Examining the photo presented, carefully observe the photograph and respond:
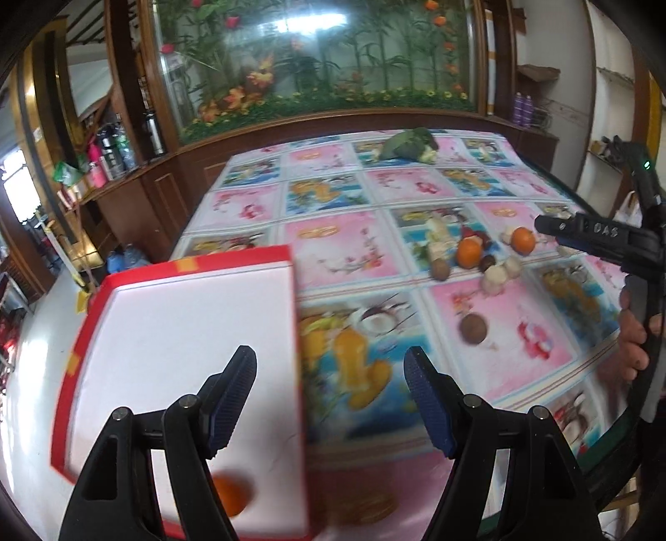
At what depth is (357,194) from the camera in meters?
0.384

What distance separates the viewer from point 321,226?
1.084ft

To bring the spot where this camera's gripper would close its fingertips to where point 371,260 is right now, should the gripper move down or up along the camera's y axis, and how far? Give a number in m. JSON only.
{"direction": "up", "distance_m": 0.058}

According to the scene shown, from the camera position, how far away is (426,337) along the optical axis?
0.664ft

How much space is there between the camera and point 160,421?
6.3cm

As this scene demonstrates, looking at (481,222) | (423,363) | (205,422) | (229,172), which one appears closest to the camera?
(205,422)

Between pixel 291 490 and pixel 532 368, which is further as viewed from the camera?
pixel 532 368

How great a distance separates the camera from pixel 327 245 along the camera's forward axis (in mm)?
302

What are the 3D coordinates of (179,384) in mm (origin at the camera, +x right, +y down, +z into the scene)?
(-129, 88, 179)

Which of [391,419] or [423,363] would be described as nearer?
[423,363]

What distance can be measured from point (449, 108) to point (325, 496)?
5.343ft

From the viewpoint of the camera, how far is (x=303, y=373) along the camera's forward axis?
19.3cm

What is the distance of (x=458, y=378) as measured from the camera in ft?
0.563

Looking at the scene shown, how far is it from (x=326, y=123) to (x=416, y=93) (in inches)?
21.86

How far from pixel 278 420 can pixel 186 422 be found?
117mm

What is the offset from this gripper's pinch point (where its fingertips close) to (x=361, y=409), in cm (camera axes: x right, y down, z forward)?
(2.3, 5.6, 3.7)

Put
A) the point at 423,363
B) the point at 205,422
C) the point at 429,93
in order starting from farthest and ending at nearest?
the point at 429,93 > the point at 423,363 > the point at 205,422

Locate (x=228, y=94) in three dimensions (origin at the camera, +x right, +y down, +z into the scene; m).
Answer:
(-0.520, -0.958, 0.980)

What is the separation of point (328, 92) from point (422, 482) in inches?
57.83

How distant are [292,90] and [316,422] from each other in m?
1.420

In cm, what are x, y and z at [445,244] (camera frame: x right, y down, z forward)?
(13.7, -4.4, 28.3)

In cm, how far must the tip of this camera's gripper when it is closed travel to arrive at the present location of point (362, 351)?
7.9

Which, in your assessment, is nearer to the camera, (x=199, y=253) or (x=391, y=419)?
(x=391, y=419)

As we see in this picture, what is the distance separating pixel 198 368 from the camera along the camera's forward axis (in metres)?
0.191

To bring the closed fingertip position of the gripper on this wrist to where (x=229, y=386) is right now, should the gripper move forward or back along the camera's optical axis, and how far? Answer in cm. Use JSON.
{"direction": "back", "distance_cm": 4.8}

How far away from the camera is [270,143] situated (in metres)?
1.143

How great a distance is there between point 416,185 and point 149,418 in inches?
17.44
